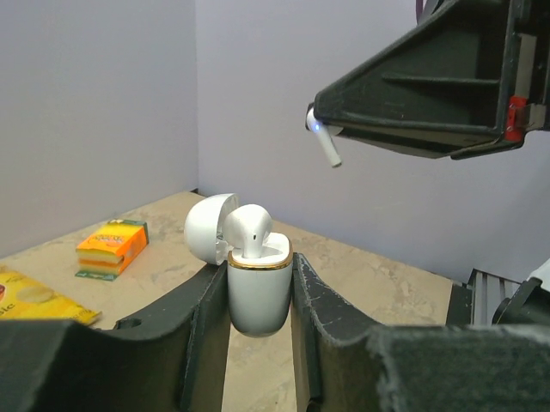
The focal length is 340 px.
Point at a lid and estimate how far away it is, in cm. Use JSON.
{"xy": [207, 245], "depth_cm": 10.7}
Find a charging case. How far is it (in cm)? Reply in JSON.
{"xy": [259, 282], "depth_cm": 10.7}
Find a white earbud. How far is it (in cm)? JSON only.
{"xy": [315, 126], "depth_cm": 15.5}
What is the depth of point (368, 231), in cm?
75.7
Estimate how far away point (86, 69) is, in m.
0.624
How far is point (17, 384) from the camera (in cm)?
2.9
